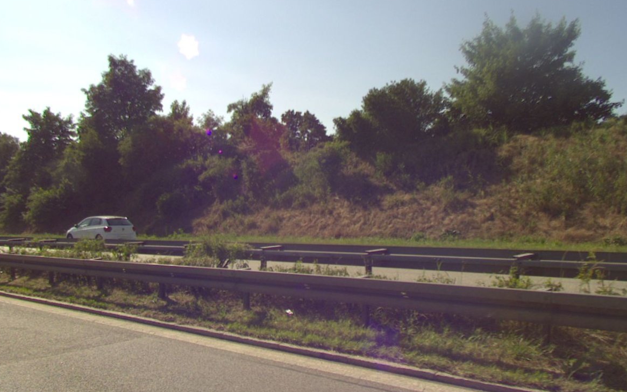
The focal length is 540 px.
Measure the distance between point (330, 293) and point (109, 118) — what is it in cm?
4819

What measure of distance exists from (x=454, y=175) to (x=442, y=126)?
19.2 ft

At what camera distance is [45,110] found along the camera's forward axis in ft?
200

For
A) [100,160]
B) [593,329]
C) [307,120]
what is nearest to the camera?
[593,329]

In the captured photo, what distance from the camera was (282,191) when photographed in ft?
113

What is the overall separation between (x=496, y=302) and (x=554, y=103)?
28.7 meters

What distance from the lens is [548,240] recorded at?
22.2 m

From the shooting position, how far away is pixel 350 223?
28521 millimetres

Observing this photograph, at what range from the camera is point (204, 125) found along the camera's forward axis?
43.2 metres

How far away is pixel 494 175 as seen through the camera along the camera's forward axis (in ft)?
90.4

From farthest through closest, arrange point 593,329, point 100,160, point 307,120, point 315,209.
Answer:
point 100,160
point 307,120
point 315,209
point 593,329

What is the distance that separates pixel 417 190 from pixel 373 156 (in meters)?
4.94

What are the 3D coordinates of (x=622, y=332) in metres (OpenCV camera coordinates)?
(2.55, 1.11, 4.69)

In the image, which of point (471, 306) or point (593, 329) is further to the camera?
point (471, 306)

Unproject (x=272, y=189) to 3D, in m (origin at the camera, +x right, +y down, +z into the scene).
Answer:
(-2.67, -0.39, 34.32)

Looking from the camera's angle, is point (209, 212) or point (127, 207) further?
point (127, 207)

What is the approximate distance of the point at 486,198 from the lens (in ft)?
85.9

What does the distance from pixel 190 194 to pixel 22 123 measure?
33.2 m

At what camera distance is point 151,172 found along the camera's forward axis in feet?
141

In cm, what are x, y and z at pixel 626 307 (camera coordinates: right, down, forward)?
(255, 90, 466)

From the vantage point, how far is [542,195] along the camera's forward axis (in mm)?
23996

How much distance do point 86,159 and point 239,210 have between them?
17.6m

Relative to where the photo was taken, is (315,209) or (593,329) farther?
(315,209)
